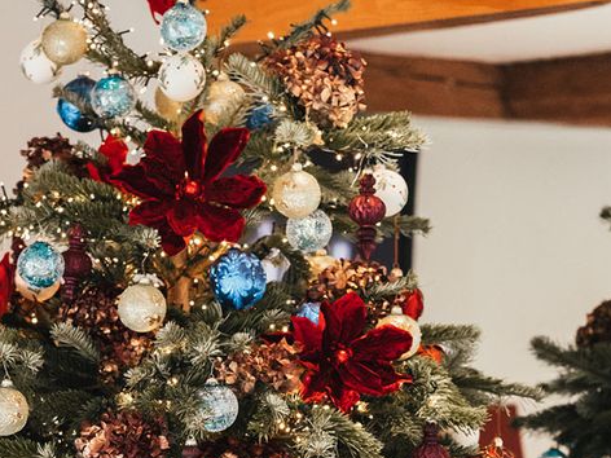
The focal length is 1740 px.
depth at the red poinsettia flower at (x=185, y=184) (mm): 2410
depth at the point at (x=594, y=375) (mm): 3171
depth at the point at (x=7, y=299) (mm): 2574
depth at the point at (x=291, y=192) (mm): 2480
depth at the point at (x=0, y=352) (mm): 2430
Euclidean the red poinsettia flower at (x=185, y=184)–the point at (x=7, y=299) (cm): 35
